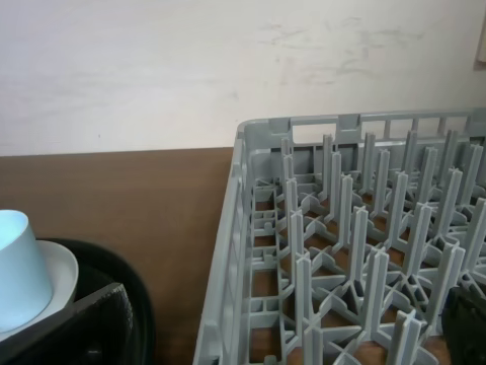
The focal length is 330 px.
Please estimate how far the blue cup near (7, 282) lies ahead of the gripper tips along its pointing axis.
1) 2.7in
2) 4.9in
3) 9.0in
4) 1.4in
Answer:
2
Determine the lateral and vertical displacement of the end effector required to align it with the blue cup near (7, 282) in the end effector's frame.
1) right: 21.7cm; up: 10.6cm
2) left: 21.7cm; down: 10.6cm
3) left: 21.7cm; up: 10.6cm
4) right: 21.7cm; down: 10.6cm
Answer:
2
